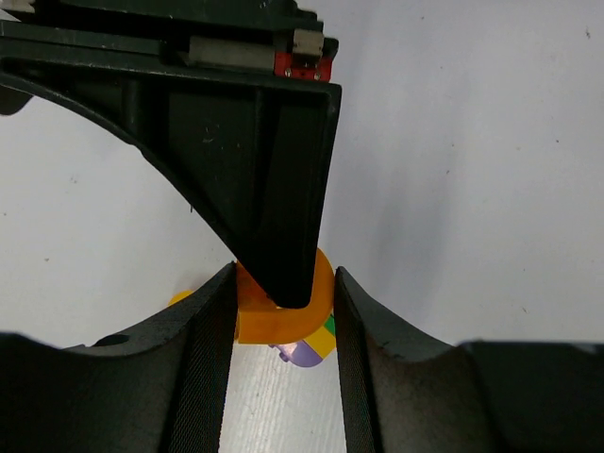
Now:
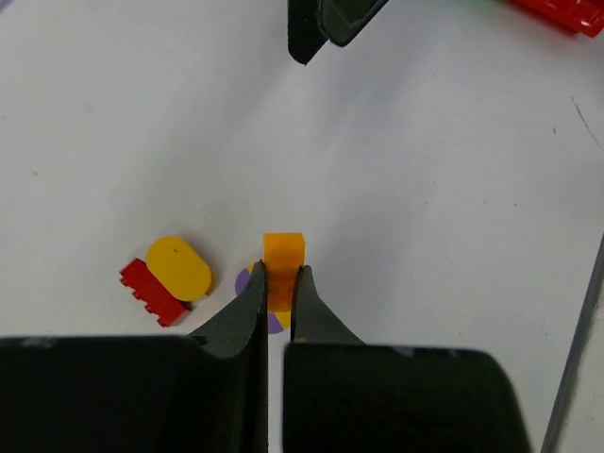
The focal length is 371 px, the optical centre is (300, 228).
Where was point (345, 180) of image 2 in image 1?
[351, 174]
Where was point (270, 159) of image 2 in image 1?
hidden
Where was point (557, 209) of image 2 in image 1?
out of view
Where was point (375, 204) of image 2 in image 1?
[390, 190]
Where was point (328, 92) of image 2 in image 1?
hidden
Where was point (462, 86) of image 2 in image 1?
[458, 20]
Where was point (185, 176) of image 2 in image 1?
[184, 220]
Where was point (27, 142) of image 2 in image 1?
[32, 232]
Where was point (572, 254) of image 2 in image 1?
out of view
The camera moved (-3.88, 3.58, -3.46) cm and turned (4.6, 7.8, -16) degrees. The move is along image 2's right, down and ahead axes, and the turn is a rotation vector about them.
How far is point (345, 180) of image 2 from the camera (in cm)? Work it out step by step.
Match in image 1: (351, 174)
Lens distortion: small
Corrected for the turn = (351, 174) rotated by (-4.6, -7.8, 16) degrees = (309, 213)
Disparity in x = 309 - 345 = -36 px
Pixels from centre = 309 - 300 = 9 px
Depth = (focal length * move right - pixels from centre * move ahead) / disparity = (371 * (-3.88) - 9 * (-3.46)) / (-36) = (-1439.48 - (-31.14)) / (-36) = -1408.34 / (-36) = 39.1 cm
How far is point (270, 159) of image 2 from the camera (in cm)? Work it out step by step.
Match in image 1: hidden, so can't triangulate
Depth ≈ 38.6 cm
